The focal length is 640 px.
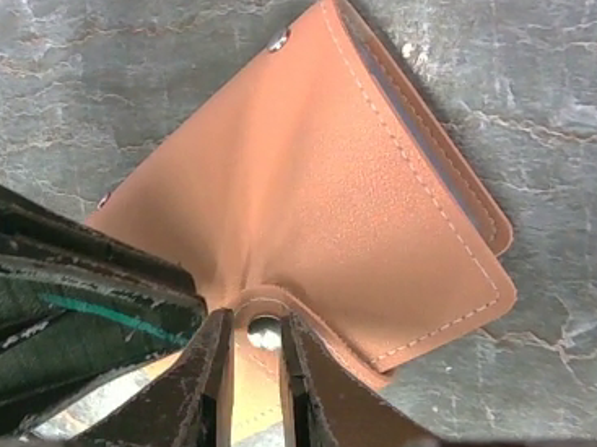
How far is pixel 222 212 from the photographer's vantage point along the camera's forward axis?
0.162 meters

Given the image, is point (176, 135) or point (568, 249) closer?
point (568, 249)

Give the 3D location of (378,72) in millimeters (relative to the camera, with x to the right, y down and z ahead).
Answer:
(18, -34, 147)

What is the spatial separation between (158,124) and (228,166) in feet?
0.125

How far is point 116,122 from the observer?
0.193 metres

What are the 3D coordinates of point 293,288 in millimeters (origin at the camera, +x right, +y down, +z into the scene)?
(-1, 16, 155)

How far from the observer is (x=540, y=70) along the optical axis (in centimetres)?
14.0

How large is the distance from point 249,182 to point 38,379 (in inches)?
2.70

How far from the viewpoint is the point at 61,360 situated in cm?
14.5

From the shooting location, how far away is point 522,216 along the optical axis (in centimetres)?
14.6

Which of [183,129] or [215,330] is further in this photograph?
[183,129]

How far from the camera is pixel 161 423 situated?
83mm

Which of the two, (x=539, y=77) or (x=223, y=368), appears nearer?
(x=223, y=368)

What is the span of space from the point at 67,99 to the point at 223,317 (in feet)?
0.336

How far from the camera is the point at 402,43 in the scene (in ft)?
0.499

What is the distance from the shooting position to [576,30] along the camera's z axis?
13.6cm

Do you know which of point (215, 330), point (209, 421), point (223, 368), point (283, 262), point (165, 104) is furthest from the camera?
point (165, 104)

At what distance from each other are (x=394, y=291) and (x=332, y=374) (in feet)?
0.145

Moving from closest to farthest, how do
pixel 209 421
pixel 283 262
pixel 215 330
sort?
pixel 209 421
pixel 215 330
pixel 283 262

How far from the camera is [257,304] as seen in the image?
0.508 ft

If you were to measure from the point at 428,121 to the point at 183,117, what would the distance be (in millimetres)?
71

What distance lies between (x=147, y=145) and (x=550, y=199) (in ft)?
0.368

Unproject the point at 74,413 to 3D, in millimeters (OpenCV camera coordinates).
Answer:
(-82, 69, 225)
